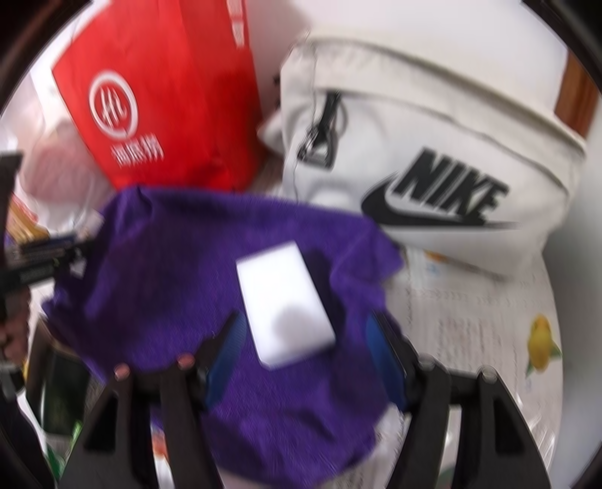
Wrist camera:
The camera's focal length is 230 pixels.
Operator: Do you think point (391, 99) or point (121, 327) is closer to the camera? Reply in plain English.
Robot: Point (391, 99).
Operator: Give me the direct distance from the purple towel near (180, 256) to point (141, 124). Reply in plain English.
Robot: Around 14.5 cm.
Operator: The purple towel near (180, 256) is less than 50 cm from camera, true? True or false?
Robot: True
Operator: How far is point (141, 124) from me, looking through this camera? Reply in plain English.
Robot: 15.6 cm or so.
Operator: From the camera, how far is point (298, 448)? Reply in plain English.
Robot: 10.1 cm.
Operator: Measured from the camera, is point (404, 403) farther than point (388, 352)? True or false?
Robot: False
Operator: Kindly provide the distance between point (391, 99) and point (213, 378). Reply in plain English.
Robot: They're about 18.8 cm apart.
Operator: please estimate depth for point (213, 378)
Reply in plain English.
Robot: 6.9 cm.
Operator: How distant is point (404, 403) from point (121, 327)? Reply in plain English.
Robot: Approximately 24.8 cm.
